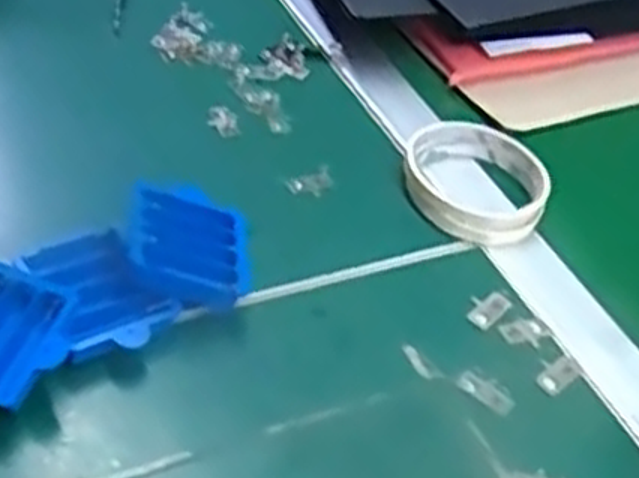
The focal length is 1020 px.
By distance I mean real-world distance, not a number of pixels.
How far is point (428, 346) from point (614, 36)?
0.334m

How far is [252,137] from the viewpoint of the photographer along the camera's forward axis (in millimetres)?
647

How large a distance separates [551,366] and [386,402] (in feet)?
0.315

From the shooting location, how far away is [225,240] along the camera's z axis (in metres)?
0.551

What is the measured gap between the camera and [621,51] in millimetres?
771

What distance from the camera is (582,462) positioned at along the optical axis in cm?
51.5

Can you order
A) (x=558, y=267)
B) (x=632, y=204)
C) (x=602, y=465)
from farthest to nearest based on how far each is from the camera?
(x=632, y=204), (x=558, y=267), (x=602, y=465)

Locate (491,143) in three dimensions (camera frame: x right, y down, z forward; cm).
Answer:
(10.6, -6.0, 66.2)

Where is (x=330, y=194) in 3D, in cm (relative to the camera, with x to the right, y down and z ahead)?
(0.6, -2.7, 63.1)

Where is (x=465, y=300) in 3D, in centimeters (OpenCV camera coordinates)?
(7.9, 3.4, 57.8)

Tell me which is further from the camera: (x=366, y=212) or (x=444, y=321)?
(x=366, y=212)

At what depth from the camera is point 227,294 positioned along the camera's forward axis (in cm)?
52.2

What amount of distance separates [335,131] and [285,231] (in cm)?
8.8

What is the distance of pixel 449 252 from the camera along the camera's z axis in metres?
0.601

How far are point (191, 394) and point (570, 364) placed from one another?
0.203m

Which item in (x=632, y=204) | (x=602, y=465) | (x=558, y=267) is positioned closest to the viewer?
(x=602, y=465)

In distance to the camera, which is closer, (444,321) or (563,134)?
(444,321)

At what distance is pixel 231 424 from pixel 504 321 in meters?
0.169

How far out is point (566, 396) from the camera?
1.795 feet

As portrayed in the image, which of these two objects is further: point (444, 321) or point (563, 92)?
point (563, 92)

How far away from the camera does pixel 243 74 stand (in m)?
0.679

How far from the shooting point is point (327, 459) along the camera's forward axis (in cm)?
49.1

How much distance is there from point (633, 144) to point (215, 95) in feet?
0.921
